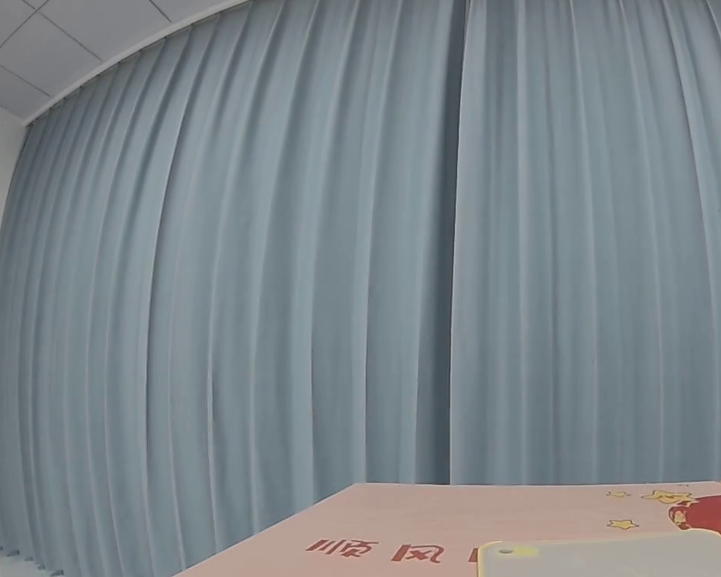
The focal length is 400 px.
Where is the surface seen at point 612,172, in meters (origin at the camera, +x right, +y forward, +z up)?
(0.766, 1.143, 0.421)

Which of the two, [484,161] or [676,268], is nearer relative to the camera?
[676,268]

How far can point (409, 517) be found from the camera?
1.484ft

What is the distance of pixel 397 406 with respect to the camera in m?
1.19

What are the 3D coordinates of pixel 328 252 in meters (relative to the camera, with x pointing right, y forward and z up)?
(-0.109, 1.432, 0.121)

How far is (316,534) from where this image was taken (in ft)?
1.35

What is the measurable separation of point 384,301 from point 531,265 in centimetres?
46.4

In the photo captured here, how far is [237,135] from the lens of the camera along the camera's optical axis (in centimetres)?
174.8

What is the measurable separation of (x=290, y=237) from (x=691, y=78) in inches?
61.81

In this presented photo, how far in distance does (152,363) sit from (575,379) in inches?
62.95

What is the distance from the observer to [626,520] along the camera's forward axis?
0.34 m

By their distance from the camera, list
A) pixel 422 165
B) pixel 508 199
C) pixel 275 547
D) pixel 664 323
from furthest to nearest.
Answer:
pixel 422 165 > pixel 508 199 > pixel 664 323 > pixel 275 547

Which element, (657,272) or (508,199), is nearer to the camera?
(657,272)

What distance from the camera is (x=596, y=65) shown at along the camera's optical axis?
50.39 inches

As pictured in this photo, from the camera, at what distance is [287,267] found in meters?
1.52

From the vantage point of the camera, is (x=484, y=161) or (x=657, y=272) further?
(x=484, y=161)

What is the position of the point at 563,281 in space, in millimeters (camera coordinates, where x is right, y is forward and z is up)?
(597, 1118, 43)

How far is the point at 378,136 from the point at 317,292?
1.916ft

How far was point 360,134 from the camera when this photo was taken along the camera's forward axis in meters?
1.54

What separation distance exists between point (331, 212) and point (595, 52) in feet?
3.70

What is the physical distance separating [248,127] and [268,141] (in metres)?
0.14

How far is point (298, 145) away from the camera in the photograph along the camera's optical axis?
1.65 metres

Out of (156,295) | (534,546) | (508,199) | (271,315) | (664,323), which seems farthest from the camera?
(156,295)
